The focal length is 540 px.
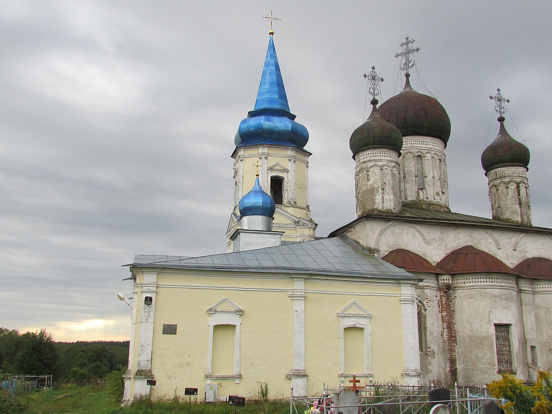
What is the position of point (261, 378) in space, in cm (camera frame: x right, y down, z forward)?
(-34, 416, 1318)

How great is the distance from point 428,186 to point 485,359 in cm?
822

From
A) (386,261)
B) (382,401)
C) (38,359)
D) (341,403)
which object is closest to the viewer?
(341,403)

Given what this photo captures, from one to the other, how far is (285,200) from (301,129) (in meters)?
3.44

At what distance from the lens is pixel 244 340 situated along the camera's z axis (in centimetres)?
1337

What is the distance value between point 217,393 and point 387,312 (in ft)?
15.9

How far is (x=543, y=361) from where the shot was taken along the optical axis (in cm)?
1724

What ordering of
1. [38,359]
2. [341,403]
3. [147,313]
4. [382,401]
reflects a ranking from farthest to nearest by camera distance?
[38,359] > [147,313] > [382,401] > [341,403]

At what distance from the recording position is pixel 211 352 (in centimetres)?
1308

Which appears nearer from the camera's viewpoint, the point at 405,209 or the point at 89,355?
the point at 405,209

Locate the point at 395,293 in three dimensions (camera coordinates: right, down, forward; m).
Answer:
(3.22, 2.33, 14.52)

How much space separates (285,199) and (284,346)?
9.72 meters

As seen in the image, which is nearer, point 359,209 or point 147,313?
point 147,313

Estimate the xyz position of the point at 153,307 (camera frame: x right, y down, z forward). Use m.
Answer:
(-2.93, 2.40, 13.03)

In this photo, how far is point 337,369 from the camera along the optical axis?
538 inches

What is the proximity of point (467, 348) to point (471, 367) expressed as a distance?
59 cm

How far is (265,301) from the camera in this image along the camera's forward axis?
1373 centimetres

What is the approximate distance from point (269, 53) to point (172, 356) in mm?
17455

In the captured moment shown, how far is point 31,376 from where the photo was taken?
102 feet

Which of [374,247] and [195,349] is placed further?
[374,247]

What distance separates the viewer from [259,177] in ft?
73.7

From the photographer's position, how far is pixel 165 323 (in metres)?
13.1

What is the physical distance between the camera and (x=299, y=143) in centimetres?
2368
